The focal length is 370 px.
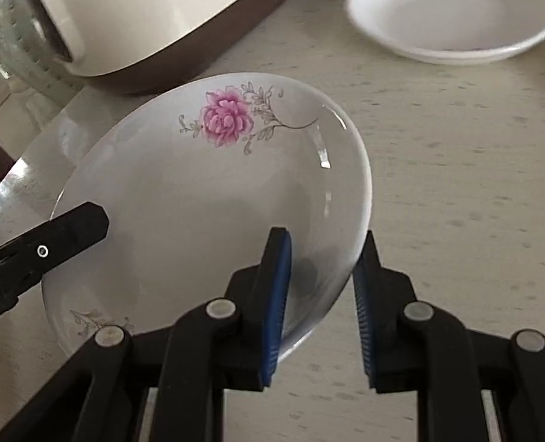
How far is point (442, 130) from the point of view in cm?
17.4

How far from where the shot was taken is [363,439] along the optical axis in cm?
12.2

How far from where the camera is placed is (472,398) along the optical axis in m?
0.055

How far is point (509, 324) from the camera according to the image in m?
0.121

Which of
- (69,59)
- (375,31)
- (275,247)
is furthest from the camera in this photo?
(69,59)

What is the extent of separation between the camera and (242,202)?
0.167 metres

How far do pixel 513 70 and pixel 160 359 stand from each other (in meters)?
0.227

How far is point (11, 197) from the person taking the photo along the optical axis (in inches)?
12.33

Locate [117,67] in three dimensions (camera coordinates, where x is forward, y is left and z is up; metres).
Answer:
(0.233, 0.115, 0.103)

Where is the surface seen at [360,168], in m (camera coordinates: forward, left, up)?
(0.121, -0.030, 0.017)

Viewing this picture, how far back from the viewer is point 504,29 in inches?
7.34

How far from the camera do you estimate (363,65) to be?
0.716 ft

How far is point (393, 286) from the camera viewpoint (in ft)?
0.294

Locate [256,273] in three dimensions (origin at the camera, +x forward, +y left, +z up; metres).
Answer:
(0.100, 0.004, -0.014)

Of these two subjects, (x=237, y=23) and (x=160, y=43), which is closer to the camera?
(x=160, y=43)

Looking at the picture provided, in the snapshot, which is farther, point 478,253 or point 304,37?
point 304,37

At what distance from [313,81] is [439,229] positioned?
0.129 meters

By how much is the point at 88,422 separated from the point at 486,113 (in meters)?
0.209

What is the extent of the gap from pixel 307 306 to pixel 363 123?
12.2 centimetres

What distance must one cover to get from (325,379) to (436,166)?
0.112 m

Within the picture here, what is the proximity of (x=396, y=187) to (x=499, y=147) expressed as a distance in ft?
0.189

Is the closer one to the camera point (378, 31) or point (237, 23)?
point (378, 31)

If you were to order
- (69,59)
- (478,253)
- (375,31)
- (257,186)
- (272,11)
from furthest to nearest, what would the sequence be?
(272,11) → (69,59) → (375,31) → (257,186) → (478,253)
